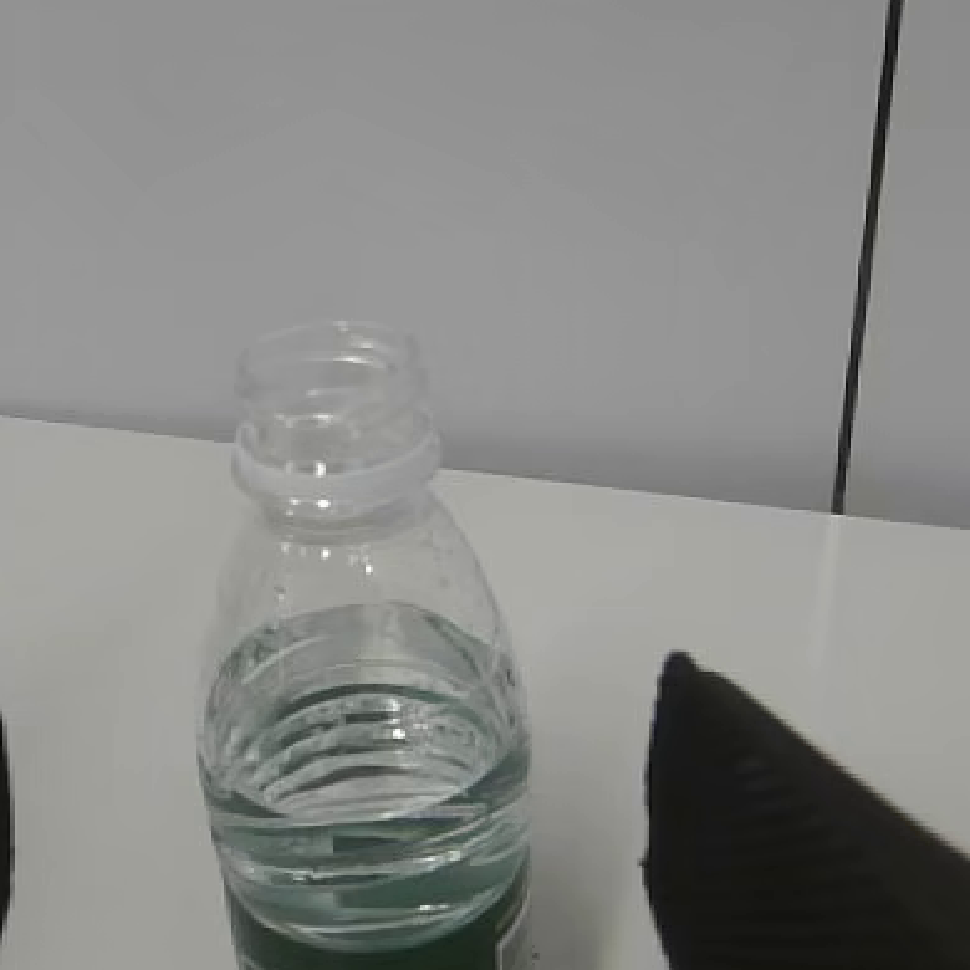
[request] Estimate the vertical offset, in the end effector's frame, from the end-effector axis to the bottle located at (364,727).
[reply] 1.9in down
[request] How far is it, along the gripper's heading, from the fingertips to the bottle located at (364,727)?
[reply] 2.7in
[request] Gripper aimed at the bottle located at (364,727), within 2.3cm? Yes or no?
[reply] no
